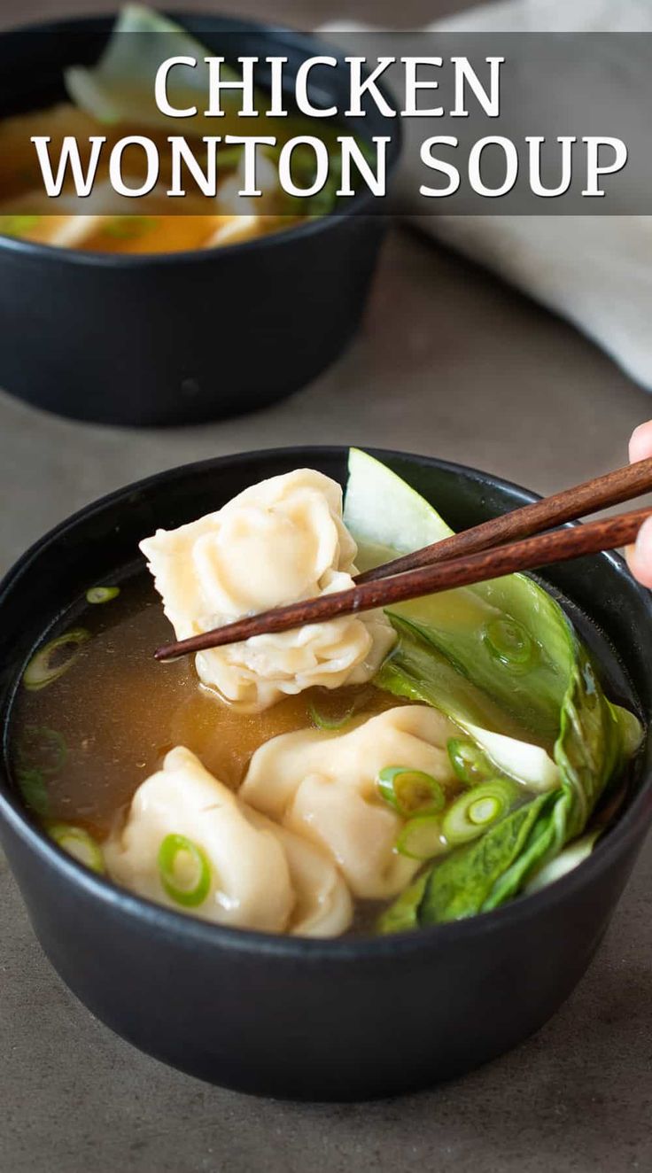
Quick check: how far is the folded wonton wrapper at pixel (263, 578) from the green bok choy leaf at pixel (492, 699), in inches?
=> 2.3 inches.
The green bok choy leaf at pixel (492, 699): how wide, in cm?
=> 4.4 centimeters.
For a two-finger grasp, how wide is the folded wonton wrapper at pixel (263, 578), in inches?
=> 1.7 inches.
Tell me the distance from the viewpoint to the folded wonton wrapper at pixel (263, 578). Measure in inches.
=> 16.8 inches.
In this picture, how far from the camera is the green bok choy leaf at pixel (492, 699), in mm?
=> 445 millimeters.
